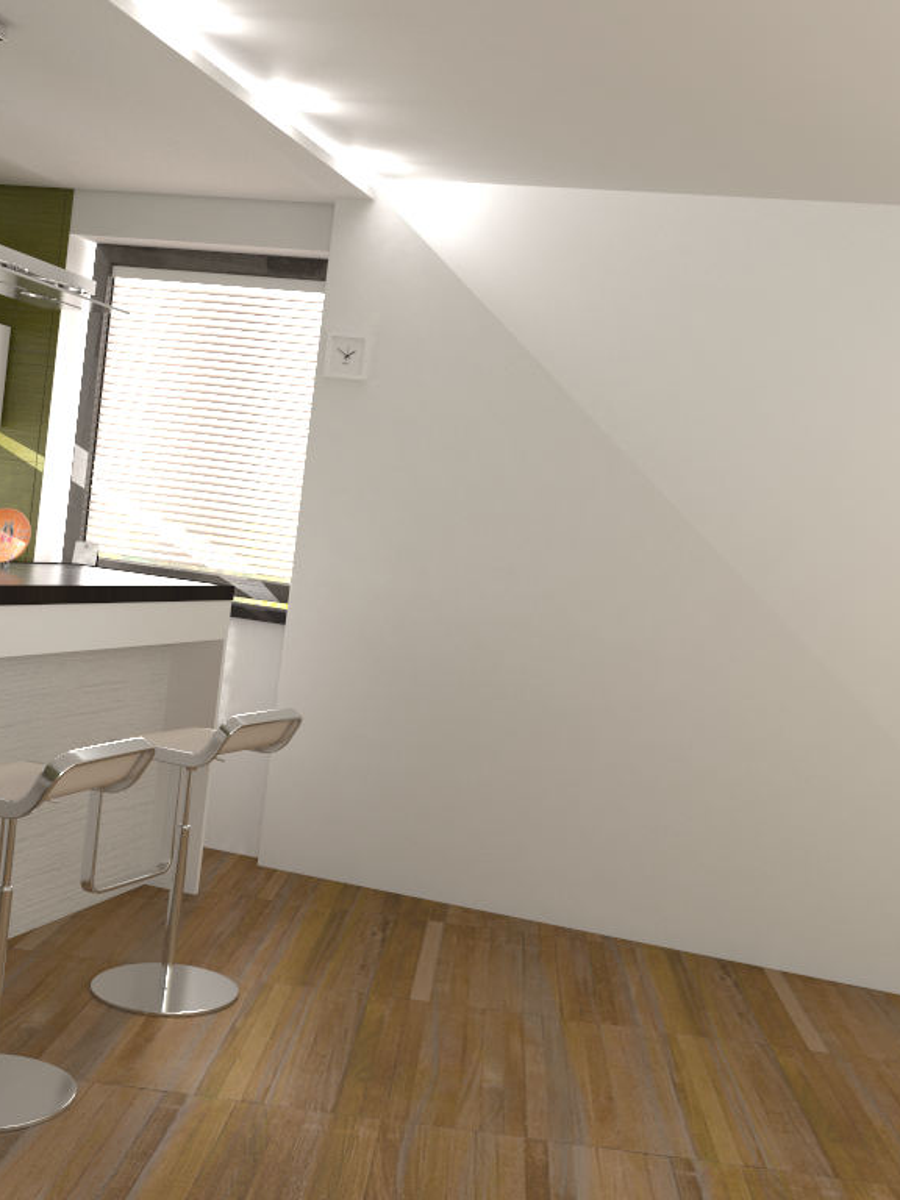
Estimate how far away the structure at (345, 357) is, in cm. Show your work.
Opposite edges: (325, 357), (370, 357)
Actual size ≈ 17.6 cm
Size in the image = 370 − 325 = 45 px
Focal length ≈ 1390 px
Depth = focal length × actual size ÷ size in the image = 1390 × 17.6 ÷ 45 = 543.6 cm
